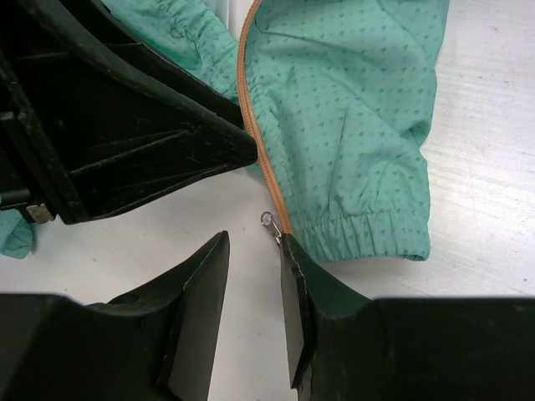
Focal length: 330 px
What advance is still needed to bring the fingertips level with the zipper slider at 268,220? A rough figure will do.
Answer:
0.04 metres
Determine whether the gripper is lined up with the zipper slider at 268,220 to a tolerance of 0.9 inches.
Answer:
No
